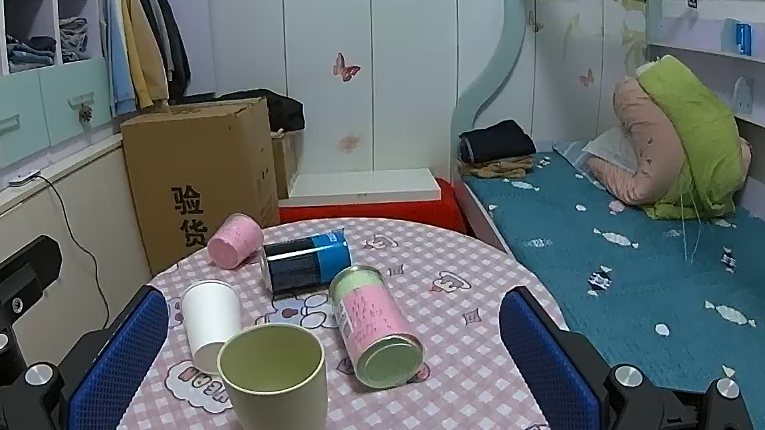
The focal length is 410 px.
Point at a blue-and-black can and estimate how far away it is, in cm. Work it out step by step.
Position in the image: (307, 262)
Endpoints: (262, 273), (349, 255)
Span in pixels = √((349 - 262)² + (273 - 255)²) = 89 px
True span ≈ 11.4 cm
Depth = focal length · true span / span in pixels = 410 · 11.4 / 89 = 52.5 cm
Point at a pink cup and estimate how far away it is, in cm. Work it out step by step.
Position in the image: (237, 238)
Endpoints: (213, 263), (255, 221)
Span in pixels = √((255 - 213)² + (263 - 221)²) = 59 px
True span ≈ 9.0 cm
Depth = focal length · true span / span in pixels = 410 · 9.0 / 59 = 62.5 cm
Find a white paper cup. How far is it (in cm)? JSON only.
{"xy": [211, 310], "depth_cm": 40.2}
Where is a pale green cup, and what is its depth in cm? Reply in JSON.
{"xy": [270, 367], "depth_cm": 31.4}
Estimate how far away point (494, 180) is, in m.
1.612
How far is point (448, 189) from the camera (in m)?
1.843
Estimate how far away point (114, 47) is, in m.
1.283
